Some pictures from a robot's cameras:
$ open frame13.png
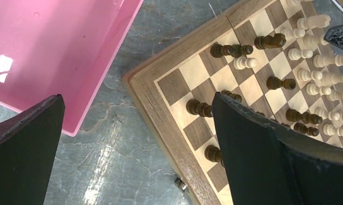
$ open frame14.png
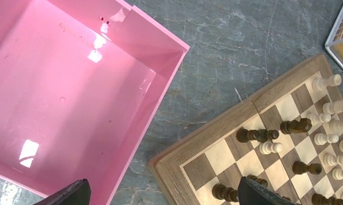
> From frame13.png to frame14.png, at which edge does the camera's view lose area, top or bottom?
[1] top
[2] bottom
2
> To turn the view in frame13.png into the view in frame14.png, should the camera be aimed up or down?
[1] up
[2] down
1
